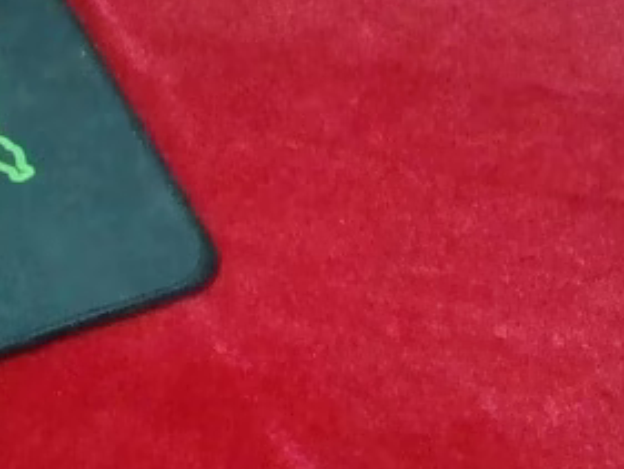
Input: Tell me the distance between the point at (618,443) and the point at (238,405). [cm] Tell me briefly.
Output: About 12.2 cm, straight-line.
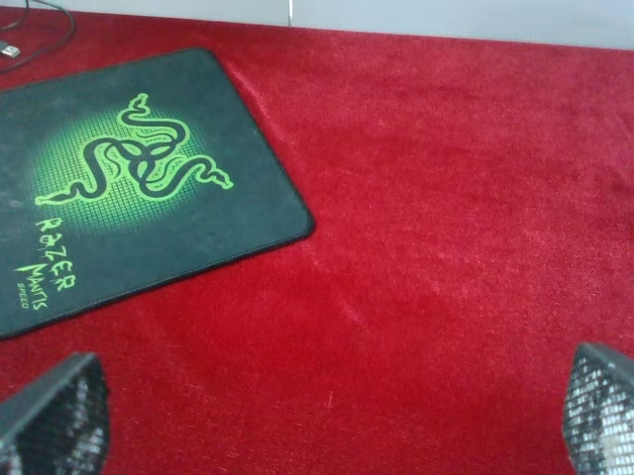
Input: Tell me the distance between the point at (461,438) and the point at (418,83). [cm] Tell me briefly.
Output: About 35.3 cm, straight-line.
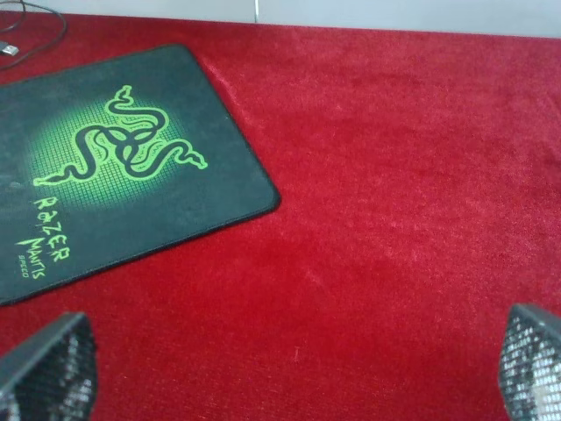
Input: Tell me the distance between the point at (214,150) and the point at (39,148). [cm] Tell me briefly.
Output: About 16.7 cm, straight-line.
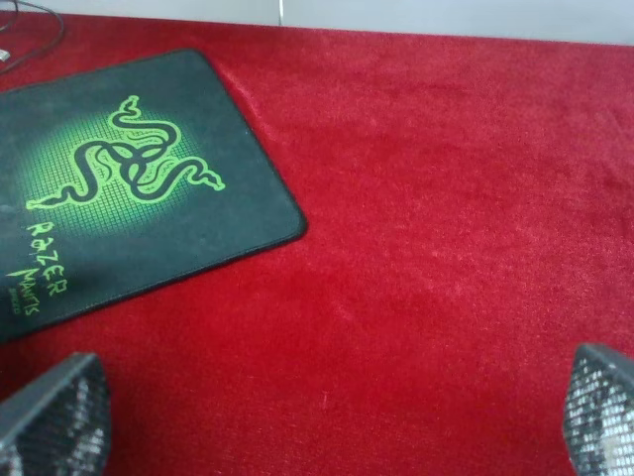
Input: Tell me the distance between the point at (139,434) and the point at (124,243). [cm] Tell me briefly.
Output: About 15.1 cm, straight-line.
